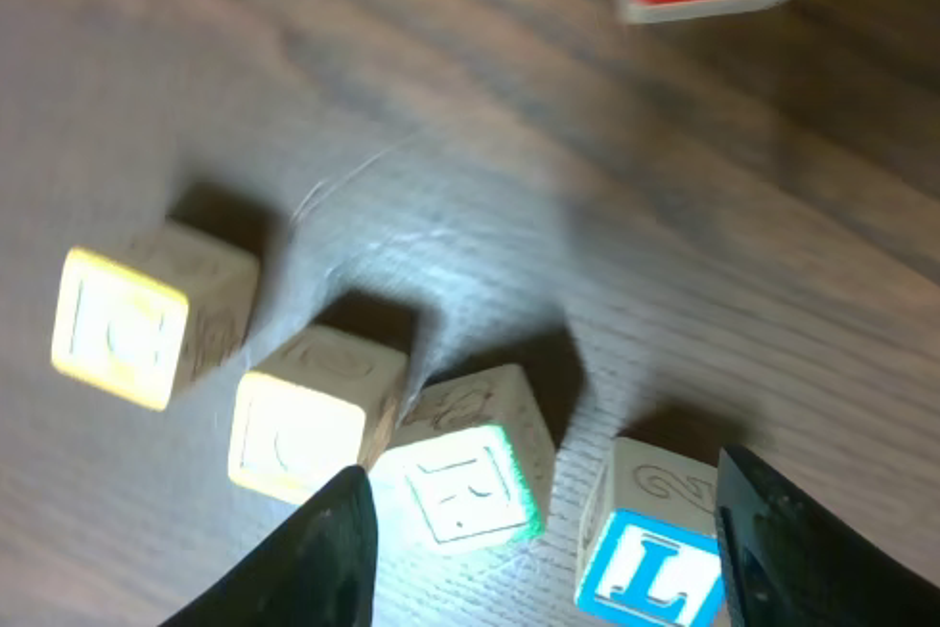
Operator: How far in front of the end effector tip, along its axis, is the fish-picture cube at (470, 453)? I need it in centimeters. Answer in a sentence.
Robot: Moving straight along its axis, the tool tip reaches the level of the fish-picture cube at (470, 453) after 3.5cm.
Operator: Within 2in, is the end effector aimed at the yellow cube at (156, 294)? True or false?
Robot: false
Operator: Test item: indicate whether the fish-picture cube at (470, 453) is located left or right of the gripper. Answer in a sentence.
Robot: Aligning the TCP with the fish-picture cube at (470, 453) requires a shift to the left.
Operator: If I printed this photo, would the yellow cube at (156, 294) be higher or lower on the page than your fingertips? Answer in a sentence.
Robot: In the photo, the yellow cube at (156, 294) appears higher than the fingertips.
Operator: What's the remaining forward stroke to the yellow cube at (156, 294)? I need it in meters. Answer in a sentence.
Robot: Looking down the gripper's axis, the fingertips are behind the yellow cube at (156, 294) by 0.048m.
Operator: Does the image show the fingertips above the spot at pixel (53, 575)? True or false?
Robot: True.
